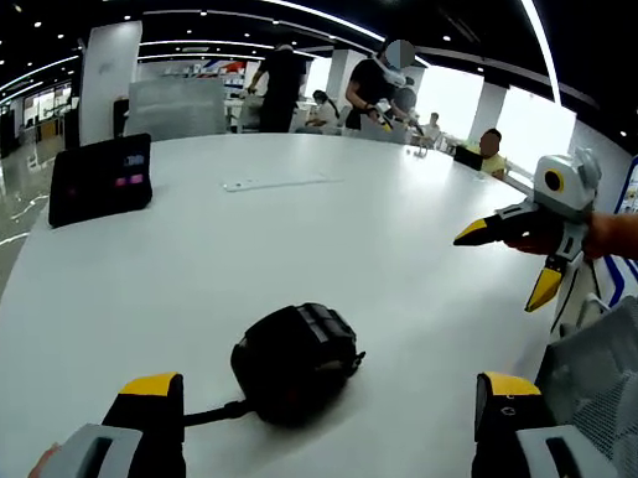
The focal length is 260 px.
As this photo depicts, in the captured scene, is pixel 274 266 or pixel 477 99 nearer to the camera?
pixel 274 266

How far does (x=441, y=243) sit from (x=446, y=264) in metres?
0.079

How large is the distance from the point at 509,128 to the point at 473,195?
4862 millimetres

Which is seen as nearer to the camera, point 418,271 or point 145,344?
point 145,344

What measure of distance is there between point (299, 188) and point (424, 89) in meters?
6.383

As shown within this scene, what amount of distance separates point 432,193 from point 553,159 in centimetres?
60.0

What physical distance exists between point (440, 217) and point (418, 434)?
1.753 feet

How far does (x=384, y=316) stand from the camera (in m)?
0.288

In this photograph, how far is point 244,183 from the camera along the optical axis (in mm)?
560

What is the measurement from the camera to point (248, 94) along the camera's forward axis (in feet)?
9.103

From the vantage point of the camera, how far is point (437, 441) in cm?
15.8

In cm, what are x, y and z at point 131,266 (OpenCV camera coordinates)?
(-25.2, 3.2, 28.6)

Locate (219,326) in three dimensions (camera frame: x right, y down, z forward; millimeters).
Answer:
(-102, 86, 242)

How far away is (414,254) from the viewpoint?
16.55 inches

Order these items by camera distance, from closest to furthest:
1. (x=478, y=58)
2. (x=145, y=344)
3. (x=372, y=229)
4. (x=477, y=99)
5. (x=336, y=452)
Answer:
(x=336, y=452), (x=145, y=344), (x=372, y=229), (x=478, y=58), (x=477, y=99)

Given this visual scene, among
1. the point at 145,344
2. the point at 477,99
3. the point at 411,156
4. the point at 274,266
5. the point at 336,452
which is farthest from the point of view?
the point at 477,99

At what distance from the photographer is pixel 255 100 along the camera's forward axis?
2.732 metres

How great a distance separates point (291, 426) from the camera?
166 millimetres

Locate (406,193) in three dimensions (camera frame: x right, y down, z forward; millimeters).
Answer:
(244, -129, 699)

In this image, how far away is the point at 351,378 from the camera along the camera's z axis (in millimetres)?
213

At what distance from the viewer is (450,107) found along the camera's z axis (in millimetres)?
4846

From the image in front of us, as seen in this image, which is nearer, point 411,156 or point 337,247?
point 337,247

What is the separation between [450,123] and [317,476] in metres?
6.306
